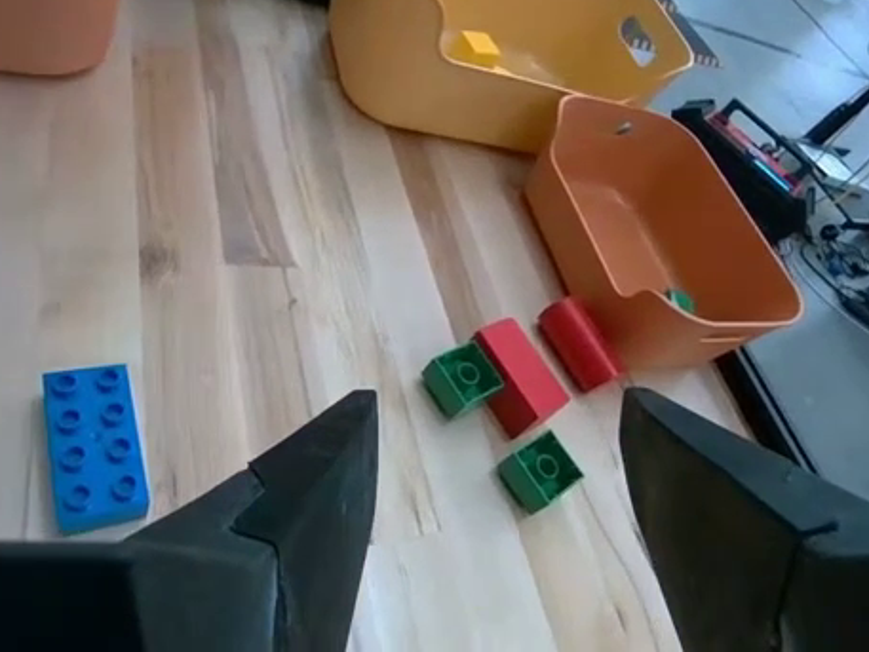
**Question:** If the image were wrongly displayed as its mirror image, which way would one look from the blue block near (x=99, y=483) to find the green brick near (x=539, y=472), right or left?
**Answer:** left

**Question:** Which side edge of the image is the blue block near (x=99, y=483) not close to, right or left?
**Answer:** right

